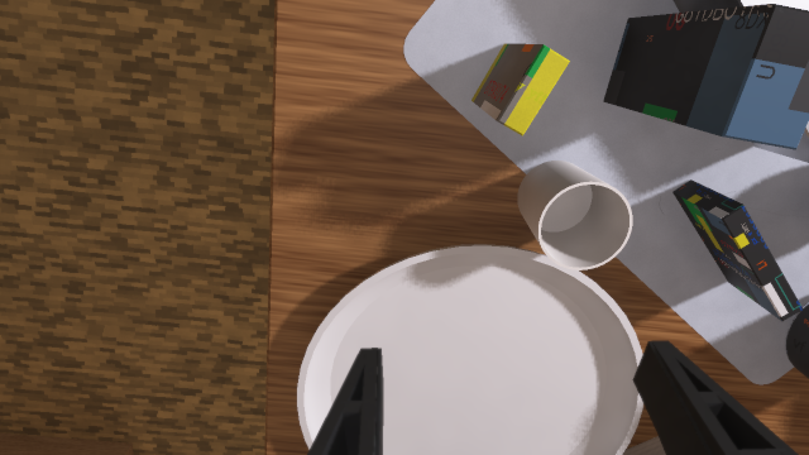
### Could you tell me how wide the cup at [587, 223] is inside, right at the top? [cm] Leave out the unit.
4.6

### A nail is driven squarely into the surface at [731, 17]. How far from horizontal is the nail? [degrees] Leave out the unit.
0

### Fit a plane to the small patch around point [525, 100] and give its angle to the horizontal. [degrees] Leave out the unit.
0

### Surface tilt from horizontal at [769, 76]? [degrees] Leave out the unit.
0

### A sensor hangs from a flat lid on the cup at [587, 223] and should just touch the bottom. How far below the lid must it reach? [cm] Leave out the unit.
4.9

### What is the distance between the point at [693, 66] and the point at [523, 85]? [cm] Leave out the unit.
7.1

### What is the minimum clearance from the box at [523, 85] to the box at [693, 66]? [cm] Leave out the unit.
5.2

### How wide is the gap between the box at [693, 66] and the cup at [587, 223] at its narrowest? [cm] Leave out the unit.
3.7

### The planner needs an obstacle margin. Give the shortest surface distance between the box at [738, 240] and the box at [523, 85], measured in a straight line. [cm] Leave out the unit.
12.5

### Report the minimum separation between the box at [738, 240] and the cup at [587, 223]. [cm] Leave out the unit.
4.9

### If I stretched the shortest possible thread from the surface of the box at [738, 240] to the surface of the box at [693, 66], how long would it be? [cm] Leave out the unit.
5.2

